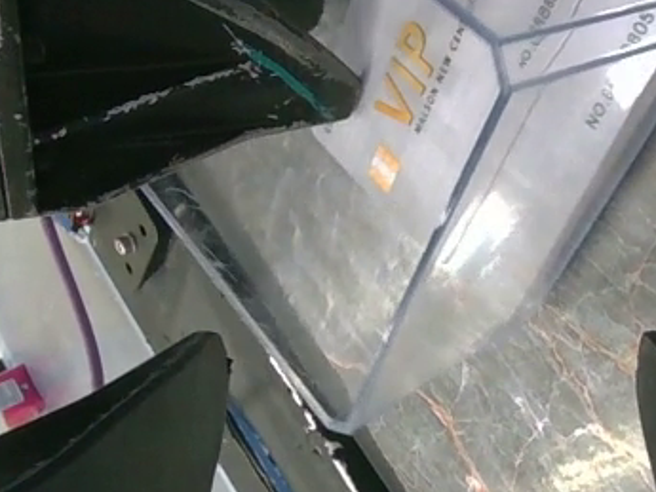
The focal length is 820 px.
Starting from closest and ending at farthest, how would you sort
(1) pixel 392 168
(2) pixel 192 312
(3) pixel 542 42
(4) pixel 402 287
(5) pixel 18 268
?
(3) pixel 542 42, (1) pixel 392 168, (4) pixel 402 287, (2) pixel 192 312, (5) pixel 18 268

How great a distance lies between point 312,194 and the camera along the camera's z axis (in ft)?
0.90

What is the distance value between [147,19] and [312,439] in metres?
0.22

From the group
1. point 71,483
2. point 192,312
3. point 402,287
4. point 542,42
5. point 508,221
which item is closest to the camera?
point 71,483

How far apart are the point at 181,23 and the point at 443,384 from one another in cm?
13.9

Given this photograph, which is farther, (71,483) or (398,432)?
(398,432)

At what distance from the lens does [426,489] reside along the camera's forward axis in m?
0.29

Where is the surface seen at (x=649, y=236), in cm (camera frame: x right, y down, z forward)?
(6.9, -0.2, 17.0)

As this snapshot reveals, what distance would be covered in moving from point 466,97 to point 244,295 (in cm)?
17.8

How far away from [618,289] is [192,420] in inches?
4.07

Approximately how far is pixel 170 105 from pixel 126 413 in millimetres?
93

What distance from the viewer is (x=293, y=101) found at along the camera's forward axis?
0.20m

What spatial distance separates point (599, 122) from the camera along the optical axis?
6.61 inches

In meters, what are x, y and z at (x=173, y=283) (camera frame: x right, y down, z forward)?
(-0.069, 0.018, 0.392)

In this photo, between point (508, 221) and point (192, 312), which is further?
point (192, 312)

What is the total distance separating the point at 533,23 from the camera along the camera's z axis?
16.7cm

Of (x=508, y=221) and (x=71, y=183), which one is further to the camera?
(x=508, y=221)

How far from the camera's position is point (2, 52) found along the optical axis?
142mm

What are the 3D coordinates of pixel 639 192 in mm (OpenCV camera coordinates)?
(67, -11, 168)

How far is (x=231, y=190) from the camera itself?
12.64 inches

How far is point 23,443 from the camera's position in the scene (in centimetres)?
9.6

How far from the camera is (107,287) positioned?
475 mm

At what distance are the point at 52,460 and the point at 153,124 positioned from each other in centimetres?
10.6
